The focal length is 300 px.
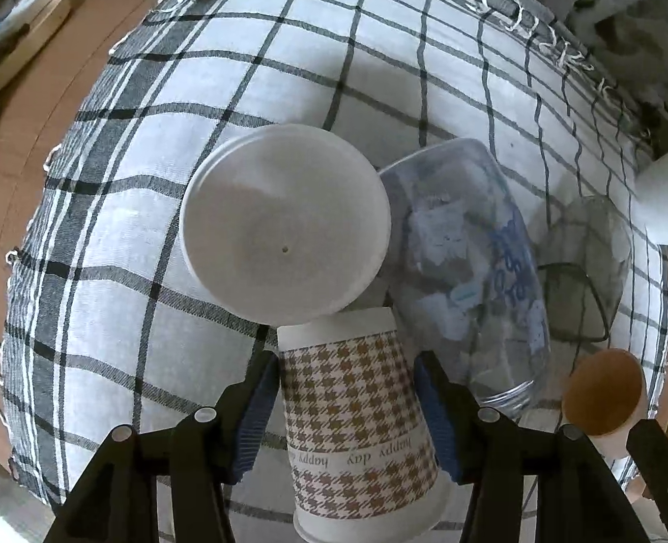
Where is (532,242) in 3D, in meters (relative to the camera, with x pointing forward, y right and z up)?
(0.183, 0.142, 0.022)

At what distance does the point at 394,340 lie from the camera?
0.11 m

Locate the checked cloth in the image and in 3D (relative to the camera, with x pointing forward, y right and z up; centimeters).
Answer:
[103, 222], at (13.5, -13.2, 2.9)

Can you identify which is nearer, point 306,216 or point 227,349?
point 306,216

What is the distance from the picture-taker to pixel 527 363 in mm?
100

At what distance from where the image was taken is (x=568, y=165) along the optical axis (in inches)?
8.07

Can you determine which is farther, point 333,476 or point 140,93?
point 140,93

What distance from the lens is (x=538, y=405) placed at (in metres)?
0.17

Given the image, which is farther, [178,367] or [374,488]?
[178,367]

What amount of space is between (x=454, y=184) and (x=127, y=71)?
23.4 cm

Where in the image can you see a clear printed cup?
(473, 271)

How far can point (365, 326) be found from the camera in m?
0.11

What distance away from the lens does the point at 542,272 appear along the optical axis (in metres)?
0.18

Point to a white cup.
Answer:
(283, 224)

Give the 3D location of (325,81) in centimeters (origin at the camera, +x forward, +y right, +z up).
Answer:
(17.0, -0.7, 12.4)

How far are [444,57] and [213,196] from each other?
8.89 inches

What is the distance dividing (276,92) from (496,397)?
20.3cm

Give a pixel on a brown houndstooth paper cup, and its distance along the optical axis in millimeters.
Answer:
(358, 427), 91 millimeters

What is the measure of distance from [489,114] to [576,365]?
21.5 cm

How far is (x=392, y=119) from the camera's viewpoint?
6.87 inches

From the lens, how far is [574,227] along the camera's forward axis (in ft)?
0.50
